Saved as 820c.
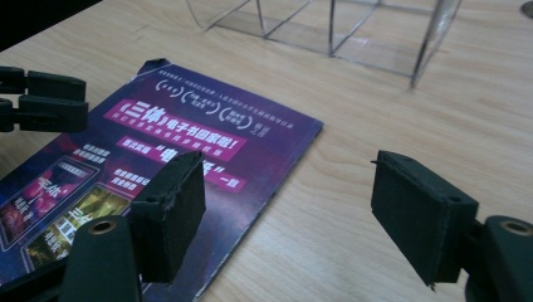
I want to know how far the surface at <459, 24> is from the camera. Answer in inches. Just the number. 10.6
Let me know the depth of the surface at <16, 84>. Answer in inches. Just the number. 8.6
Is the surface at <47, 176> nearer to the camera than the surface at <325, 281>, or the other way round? surface at <325, 281>
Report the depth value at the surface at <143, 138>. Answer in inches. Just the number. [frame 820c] 8.5
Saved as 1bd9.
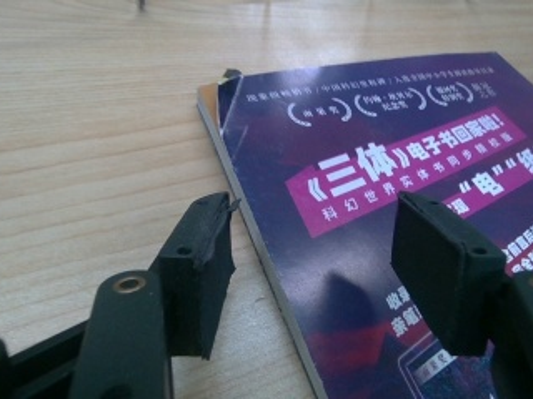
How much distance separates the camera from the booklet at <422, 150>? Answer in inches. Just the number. 6.1
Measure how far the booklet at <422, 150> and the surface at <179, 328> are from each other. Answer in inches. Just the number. 5.0
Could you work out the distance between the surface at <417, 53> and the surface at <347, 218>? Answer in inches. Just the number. 5.6
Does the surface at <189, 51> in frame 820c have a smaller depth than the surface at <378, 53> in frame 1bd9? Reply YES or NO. NO.
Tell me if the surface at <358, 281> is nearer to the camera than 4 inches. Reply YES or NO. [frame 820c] NO.
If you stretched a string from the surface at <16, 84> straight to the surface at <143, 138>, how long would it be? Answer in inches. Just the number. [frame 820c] 4.4
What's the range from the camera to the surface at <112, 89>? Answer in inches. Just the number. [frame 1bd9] 6.4
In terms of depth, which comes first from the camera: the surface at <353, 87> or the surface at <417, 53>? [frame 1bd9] surface at <353, 87>
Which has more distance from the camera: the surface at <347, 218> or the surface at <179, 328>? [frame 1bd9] surface at <347, 218>
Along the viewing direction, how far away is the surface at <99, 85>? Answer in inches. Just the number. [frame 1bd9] 6.4
